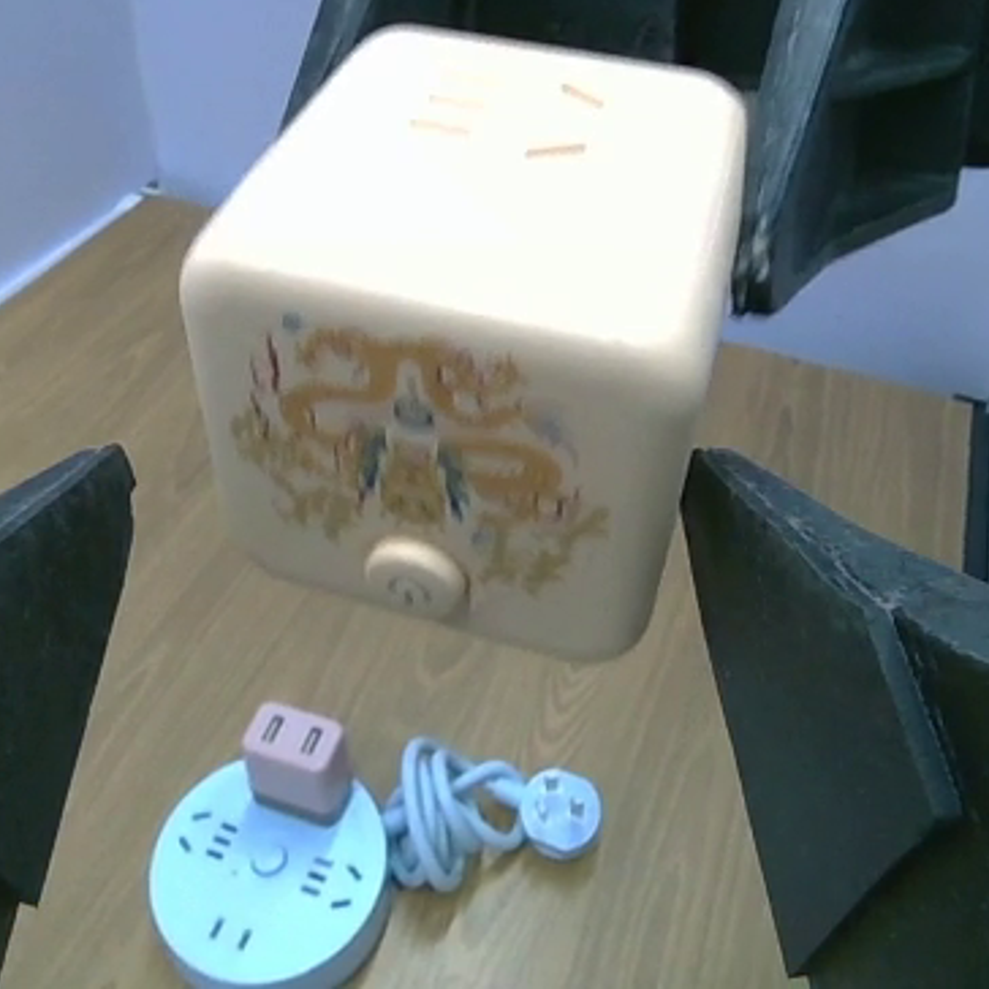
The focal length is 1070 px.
For a narrow frame that holds only half the photo, left or right, which half should go in so the round white socket hub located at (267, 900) is included?
=> left
Pulling the round white socket hub to centre it in the picture: is the trailing edge its right or left side?
=> left
